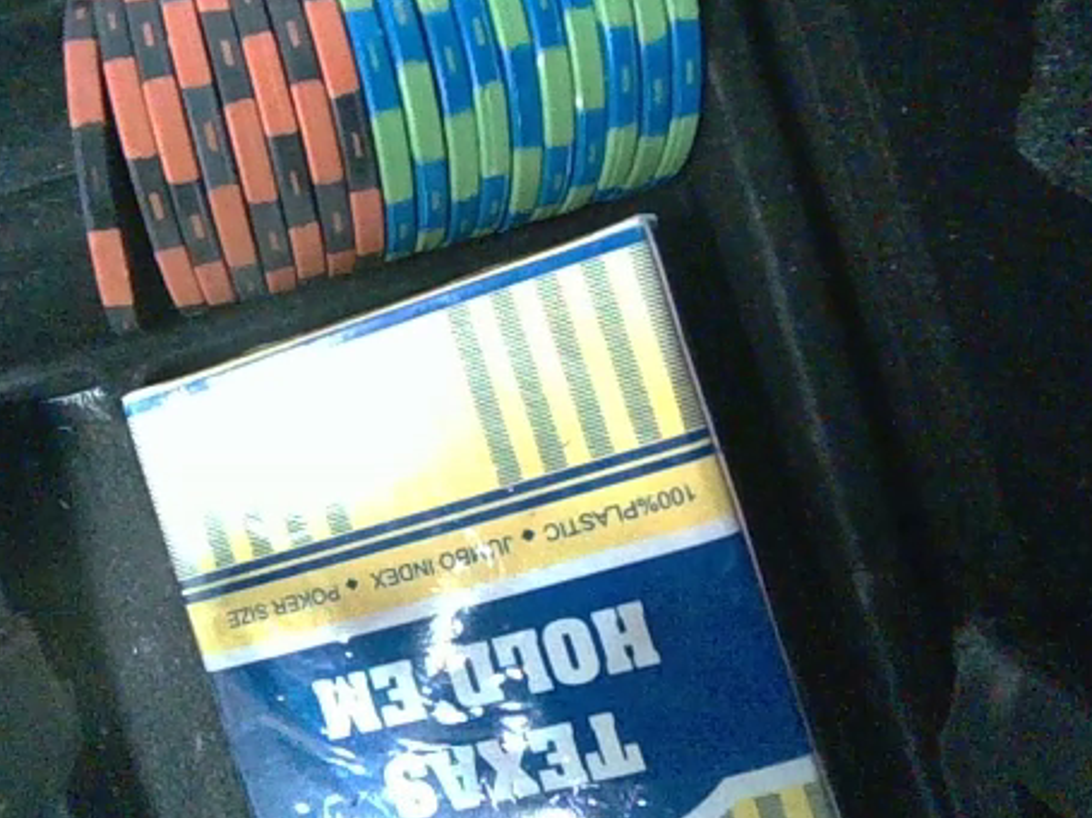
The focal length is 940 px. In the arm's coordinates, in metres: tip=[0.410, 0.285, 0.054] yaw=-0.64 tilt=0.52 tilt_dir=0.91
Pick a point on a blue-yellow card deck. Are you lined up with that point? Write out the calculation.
Blue-yellow card deck: pixel (490, 627)
Where the gripper would land: (500, 656)
Gap right in the image ≈ -0.001 m
Gap up in the image ≈ 0.003 m
Image right, in the arm's axes = (cos(yaw), sin(yaw)) = (cos(-0.64), sin(-0.64)) = (0.802, -0.597)
Image up, in the arm's axes = (-sin(yaw), cos(yaw)) = (0.597, 0.802)
Move = gap right × image right + gap up × image up = -0.001 × (0.802, -0.597) + 0.003 × (0.597, 0.802) = (0.001, 0.003) m
Target = tip + move = (0.410, 0.285) + (0.001, 0.003) = (0.411, 0.288) m
Length of the move = √(0.001² + 0.003²) = 0.003 m
Lined up (within 0.02 m)? 0.003 < 0.02, so yes
